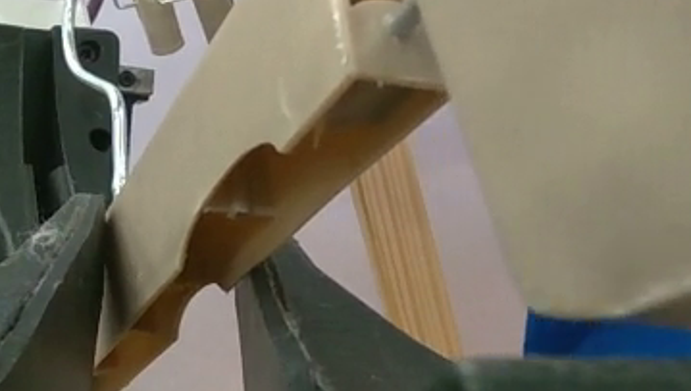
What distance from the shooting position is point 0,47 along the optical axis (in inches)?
9.22

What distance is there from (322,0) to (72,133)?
174mm

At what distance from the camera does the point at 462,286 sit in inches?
32.02

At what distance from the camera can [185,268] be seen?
11.0 cm

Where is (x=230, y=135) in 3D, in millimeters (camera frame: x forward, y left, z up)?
(94, 13, 7)

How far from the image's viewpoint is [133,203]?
0.12 meters

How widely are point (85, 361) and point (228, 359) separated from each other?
2.285 feet

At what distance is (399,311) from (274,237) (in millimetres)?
513

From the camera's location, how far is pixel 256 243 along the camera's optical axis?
106 mm

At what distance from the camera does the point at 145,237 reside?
11.7cm

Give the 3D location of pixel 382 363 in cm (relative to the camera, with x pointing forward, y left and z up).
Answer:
(8.0, -0.3, -1.5)

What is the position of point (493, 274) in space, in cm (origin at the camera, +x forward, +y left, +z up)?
(81.4, -13.3, -7.1)

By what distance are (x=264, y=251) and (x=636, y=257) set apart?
0.200 ft

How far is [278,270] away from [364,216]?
18.87 inches

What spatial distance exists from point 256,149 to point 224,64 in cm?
1.3

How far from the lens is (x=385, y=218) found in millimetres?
588

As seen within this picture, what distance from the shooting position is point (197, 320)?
2.555 ft

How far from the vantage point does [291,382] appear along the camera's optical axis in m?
0.07
